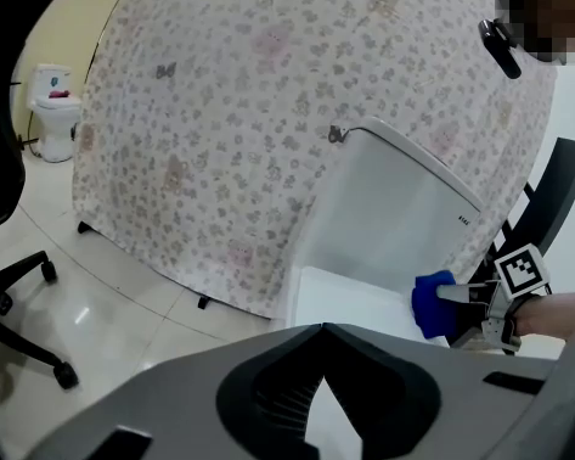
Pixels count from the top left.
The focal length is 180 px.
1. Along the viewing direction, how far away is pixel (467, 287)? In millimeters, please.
It's about 201 mm away.
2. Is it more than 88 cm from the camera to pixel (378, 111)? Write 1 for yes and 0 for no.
0
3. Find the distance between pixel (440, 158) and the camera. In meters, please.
Roughly 0.437 m.
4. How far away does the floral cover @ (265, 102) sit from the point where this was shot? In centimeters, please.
Its depth is about 44.7 cm.
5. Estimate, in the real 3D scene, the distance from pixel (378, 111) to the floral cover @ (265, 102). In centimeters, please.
31.2 cm or so.
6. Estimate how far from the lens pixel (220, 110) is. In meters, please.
Close to 0.470 m.
